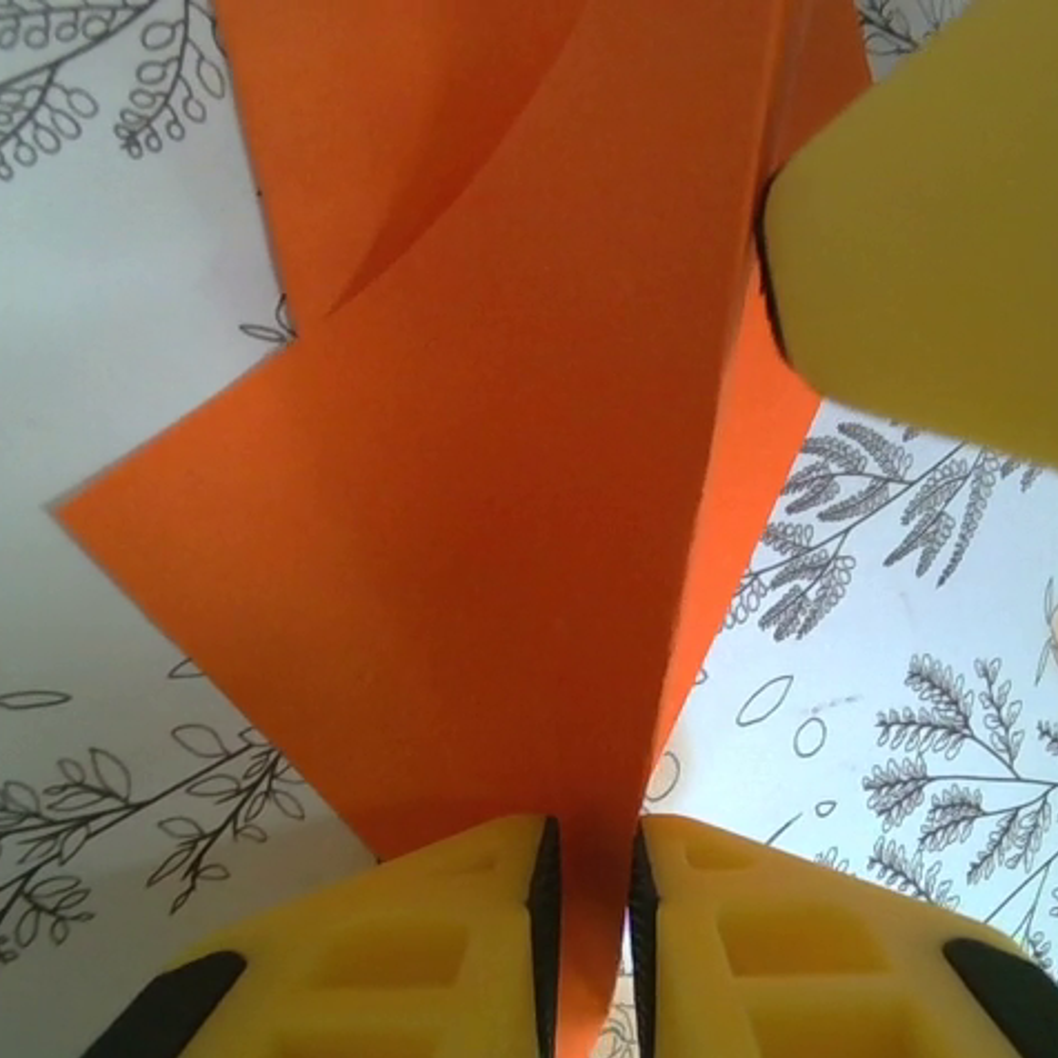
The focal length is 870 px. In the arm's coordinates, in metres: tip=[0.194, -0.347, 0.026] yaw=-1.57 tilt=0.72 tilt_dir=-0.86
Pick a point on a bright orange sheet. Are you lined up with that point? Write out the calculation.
Bright orange sheet: at (416, 539)
Where the gripper would land if lowered vertically: (595, 851)
Error right in the image ≈ -0.018 m
Error up in the image ≈ 0.034 m
Image right, in the arm's axes = (cos(yaw), sin(yaw)) = (cos(-1.57), sin(-1.57)) = (0.001, -1.000)
Image up, in the arm's axes = (-sin(yaw), cos(yaw)) = (1.000, 0.001)
Move = error right · image right + error up · image up = -0.018 · (0.001, -1.000) + 0.034 · (1.000, 0.001) = (0.034, 0.018) m
Target = tip + move = (0.194, -0.347) + (0.034, 0.018) = (0.228, -0.329) m
Length of the move = √(0.034² + 0.018²) = 0.038 m
Lined up (within 0.02 m)? 0.038 ≥ 0.02, so no
